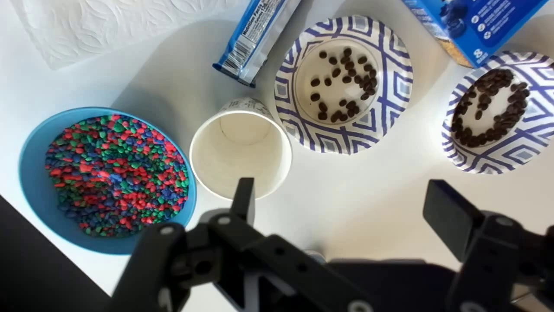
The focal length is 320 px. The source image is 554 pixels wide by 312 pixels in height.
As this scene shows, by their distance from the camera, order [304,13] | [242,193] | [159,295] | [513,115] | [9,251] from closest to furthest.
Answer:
[159,295]
[242,193]
[304,13]
[513,115]
[9,251]

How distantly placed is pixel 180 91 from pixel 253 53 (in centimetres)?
9.7

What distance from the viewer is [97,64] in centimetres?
34.2

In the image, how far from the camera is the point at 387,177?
42.7 cm

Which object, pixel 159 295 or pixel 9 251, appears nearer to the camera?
pixel 159 295

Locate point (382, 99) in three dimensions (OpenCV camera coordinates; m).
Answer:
(0.120, -0.068, 0.369)

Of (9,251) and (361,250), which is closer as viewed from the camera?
(361,250)

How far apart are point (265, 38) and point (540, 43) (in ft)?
1.037

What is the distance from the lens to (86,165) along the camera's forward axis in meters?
0.346

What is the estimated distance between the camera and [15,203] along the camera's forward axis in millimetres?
401

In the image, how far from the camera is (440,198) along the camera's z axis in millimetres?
145

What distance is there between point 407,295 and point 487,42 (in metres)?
0.333

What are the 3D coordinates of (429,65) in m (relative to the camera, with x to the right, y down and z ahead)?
(0.174, -0.106, 0.368)

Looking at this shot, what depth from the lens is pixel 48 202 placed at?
34.8 cm

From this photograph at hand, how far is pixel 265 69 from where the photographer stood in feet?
1.165

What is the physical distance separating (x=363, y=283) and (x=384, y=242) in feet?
1.381

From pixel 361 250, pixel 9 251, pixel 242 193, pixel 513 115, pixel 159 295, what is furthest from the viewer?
pixel 9 251

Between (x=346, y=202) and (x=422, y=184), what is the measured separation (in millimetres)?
106

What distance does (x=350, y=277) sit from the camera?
0.287 ft

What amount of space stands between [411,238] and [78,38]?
0.496 meters

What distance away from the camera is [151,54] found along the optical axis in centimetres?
34.2

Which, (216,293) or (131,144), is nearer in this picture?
(131,144)

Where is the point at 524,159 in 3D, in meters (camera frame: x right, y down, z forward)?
(0.301, 0.003, 0.391)
